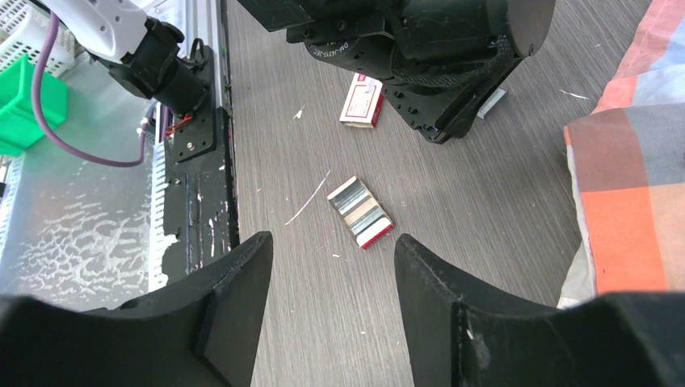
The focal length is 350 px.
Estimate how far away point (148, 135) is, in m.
0.545
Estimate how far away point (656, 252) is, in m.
0.206
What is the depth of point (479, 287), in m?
0.086
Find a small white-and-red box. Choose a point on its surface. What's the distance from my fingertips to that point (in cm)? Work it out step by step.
Where the fingertips would meet: at (331, 240), depth ≈ 14.9 cm
Small white-and-red box: at (364, 97), depth ≈ 39.6 cm
Ahead = object depth − fingertip depth = 39.6 − 14.9 = 24.7 cm
Right of the fingertips ≈ 3.3 cm
Down from the fingertips ≈ -13.2 cm
Straight-line distance = √(ahead² + right² + down²) = √(24.7² + 3.3² + (-13.2)²) = 28.2 cm
